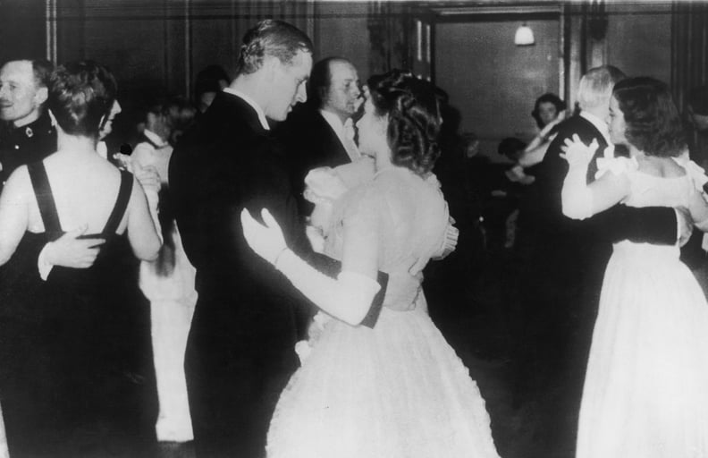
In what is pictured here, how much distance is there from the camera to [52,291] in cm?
221

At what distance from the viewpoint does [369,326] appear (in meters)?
2.03

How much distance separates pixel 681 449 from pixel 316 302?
4.47 feet

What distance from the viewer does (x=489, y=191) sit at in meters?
7.71

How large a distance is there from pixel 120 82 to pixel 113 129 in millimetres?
272

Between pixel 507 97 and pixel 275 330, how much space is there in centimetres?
621

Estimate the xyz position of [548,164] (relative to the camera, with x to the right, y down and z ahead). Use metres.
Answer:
(0.77, -0.26, 3.42)

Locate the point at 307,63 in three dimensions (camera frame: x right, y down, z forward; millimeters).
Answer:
(-123, -432, 2256)

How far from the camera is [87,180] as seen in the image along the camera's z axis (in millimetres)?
2195

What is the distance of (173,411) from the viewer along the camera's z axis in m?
3.44

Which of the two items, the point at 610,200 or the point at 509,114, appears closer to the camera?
the point at 610,200

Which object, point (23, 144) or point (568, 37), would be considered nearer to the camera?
point (23, 144)

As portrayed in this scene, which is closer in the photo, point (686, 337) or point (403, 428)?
point (403, 428)

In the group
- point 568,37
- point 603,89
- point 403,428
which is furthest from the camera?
point 568,37

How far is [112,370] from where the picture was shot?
7.64 ft

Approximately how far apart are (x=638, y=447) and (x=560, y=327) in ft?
2.94

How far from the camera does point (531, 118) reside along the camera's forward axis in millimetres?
7930

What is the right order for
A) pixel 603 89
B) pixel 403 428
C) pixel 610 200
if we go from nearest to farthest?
pixel 403 428 < pixel 610 200 < pixel 603 89

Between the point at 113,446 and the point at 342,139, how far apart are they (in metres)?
1.56

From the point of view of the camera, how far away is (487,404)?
3939 mm

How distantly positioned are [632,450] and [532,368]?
1087 millimetres

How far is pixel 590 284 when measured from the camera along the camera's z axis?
3277mm

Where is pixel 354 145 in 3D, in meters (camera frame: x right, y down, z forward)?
(0.00, -0.34, 3.48)
